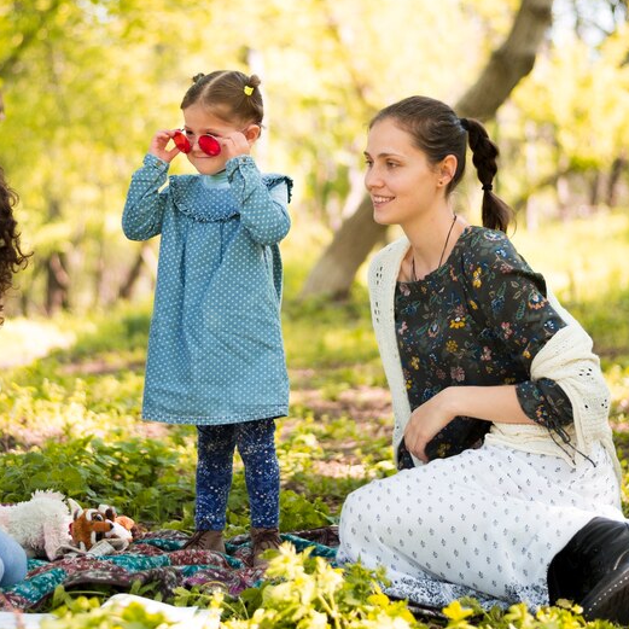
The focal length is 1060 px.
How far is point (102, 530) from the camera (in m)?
3.74
